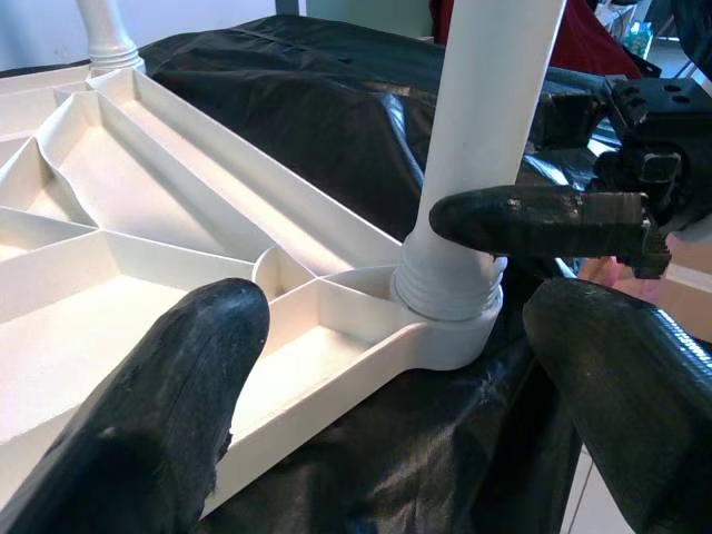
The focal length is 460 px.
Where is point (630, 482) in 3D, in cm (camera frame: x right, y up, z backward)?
(4.1, -3.3, -7.0)

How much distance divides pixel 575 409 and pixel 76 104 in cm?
44.6

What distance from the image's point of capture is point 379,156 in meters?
0.339

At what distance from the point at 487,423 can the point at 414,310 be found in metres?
0.058

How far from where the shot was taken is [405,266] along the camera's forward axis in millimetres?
204

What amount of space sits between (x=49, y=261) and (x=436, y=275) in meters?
0.193

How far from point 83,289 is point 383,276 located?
157 mm

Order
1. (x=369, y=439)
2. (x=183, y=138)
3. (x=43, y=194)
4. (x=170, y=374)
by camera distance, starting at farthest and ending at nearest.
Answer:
1. (x=183, y=138)
2. (x=43, y=194)
3. (x=369, y=439)
4. (x=170, y=374)

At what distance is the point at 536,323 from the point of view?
0.330 feet

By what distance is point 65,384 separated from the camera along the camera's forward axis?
186 millimetres

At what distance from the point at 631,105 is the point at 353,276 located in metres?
0.142

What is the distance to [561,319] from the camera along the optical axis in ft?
0.297

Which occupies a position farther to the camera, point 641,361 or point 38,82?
point 38,82

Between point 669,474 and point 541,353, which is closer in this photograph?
point 669,474

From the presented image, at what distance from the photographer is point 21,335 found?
0.206m

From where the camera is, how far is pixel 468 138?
0.162m

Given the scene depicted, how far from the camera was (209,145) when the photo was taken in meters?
0.354

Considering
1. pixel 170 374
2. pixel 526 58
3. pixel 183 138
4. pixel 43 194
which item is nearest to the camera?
pixel 170 374

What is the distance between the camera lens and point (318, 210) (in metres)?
0.279

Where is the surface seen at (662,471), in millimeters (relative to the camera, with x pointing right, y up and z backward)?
(43, -29, -65)

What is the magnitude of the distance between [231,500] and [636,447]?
143mm

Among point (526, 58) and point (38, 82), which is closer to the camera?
point (526, 58)

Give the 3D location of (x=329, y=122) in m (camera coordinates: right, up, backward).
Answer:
(-0.032, 0.122, -0.373)
